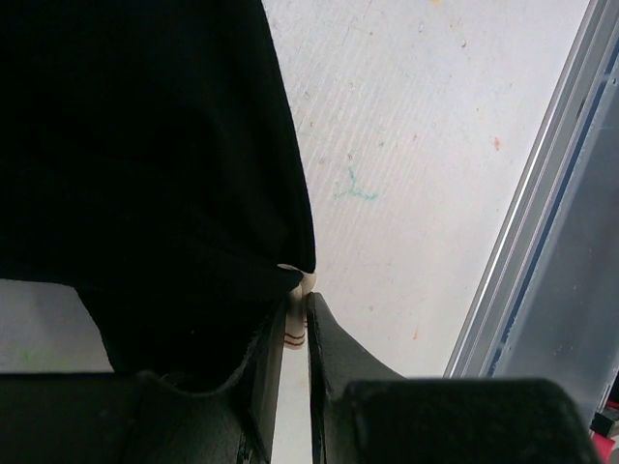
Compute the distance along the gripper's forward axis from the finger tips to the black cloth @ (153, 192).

1.0 centimetres

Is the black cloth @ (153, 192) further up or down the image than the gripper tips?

Up

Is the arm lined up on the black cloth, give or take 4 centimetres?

Nope

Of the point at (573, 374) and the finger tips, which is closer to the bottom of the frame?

The point at (573, 374)

